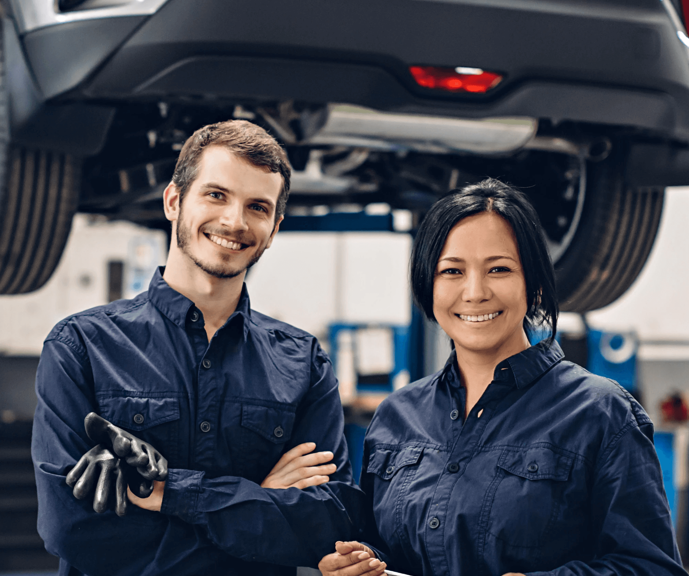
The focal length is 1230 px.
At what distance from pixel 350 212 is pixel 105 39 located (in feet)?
6.64

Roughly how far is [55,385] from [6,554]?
4821 mm

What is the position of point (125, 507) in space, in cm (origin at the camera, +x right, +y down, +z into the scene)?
(-25, 25, 140)

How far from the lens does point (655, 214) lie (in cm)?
293

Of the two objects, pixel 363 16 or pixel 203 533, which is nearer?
pixel 203 533

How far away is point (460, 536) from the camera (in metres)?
1.38

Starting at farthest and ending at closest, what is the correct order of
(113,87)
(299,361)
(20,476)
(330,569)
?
1. (20,476)
2. (113,87)
3. (299,361)
4. (330,569)

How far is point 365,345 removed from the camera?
709 centimetres

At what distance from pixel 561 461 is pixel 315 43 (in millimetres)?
1048

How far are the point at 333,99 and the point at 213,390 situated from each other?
0.81m

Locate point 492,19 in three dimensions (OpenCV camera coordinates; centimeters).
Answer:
(27, -49, 225)

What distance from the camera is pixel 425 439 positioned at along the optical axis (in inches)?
57.9

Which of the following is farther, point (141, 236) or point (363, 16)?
point (141, 236)

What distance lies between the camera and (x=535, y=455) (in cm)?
136

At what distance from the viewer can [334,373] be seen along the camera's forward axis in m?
1.71

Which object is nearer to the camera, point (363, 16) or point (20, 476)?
point (363, 16)

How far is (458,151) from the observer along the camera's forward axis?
2517mm

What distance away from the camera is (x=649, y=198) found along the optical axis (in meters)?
2.91

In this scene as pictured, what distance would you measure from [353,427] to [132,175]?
361cm

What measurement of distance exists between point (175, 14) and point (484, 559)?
3.74 ft

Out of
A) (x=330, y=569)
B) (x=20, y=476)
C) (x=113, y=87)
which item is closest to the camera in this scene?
(x=330, y=569)

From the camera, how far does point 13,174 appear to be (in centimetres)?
239

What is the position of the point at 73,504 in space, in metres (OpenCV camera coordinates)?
(-0.31, 0.25, 1.40)
